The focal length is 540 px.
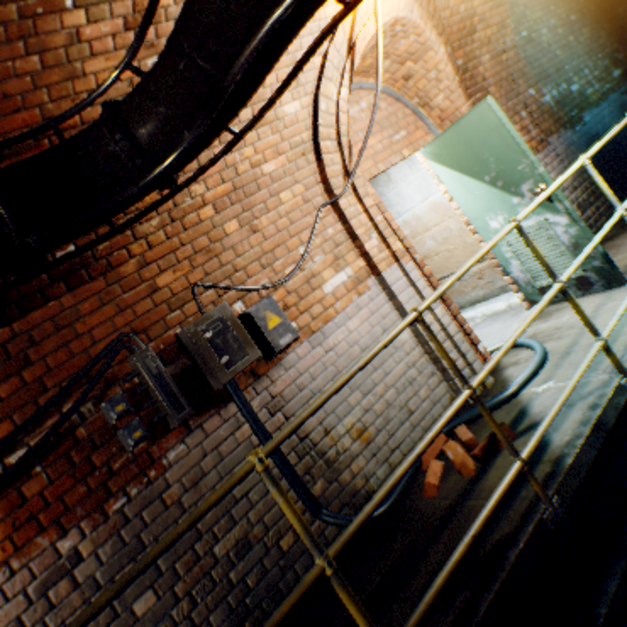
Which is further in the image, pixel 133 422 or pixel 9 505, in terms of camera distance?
pixel 133 422

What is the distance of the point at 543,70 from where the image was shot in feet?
25.4

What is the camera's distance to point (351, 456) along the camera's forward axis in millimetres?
4276

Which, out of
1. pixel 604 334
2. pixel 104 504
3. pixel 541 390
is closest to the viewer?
pixel 104 504

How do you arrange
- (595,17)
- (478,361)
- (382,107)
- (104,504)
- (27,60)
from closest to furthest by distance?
(27,60) < (104,504) < (478,361) < (382,107) < (595,17)

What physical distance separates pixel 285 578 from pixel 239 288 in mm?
1961

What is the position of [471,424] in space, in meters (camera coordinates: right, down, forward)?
(1.21, 0.85, 4.58)

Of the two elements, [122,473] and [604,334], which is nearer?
[122,473]

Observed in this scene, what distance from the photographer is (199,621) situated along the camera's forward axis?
338 cm

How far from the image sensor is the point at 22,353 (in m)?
3.08

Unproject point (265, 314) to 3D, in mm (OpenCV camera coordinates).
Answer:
(-375, -5, 3976)

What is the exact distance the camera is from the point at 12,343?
3037 mm

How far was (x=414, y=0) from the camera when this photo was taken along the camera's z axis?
5078 mm

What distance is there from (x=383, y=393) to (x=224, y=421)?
144 centimetres

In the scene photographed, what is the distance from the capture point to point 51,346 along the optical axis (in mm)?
3185

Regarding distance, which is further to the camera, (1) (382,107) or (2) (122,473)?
(1) (382,107)

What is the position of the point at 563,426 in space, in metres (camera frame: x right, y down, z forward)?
(1.56, 0.70, 3.78)

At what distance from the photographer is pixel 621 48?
934cm

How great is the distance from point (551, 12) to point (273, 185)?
6.77 metres

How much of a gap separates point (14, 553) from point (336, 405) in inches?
92.7

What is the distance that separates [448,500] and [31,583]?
2548 millimetres

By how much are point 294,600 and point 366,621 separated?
349mm

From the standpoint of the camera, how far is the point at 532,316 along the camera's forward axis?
11.8ft
